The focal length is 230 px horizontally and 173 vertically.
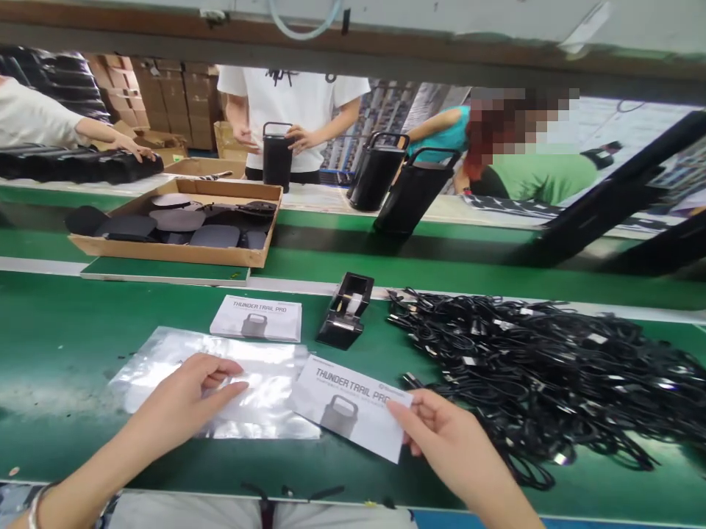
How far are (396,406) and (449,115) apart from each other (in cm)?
136.4

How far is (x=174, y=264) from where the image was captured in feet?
1.172

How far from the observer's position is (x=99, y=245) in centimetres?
29.9

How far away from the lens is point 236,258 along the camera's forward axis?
1.225ft

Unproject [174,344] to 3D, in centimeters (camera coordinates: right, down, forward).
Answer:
(-23.9, 14.6, 26.2)

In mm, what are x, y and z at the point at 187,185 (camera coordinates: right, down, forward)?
(-511, -332, 617)

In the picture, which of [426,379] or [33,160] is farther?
[33,160]

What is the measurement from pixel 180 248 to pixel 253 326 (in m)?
0.218

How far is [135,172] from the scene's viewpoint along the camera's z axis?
0.644 meters

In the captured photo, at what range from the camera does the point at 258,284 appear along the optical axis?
40.2 cm

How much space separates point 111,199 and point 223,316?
2.412 ft

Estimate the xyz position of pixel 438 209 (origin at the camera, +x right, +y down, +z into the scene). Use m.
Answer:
(0.309, -0.279, 0.996)

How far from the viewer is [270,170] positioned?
769 millimetres

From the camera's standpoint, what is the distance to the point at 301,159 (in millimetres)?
869

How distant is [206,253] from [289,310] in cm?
19.4

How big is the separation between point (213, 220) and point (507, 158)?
68.36 inches

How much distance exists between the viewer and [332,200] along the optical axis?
849mm

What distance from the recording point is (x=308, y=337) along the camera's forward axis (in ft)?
1.131

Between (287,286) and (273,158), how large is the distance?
25.01 inches
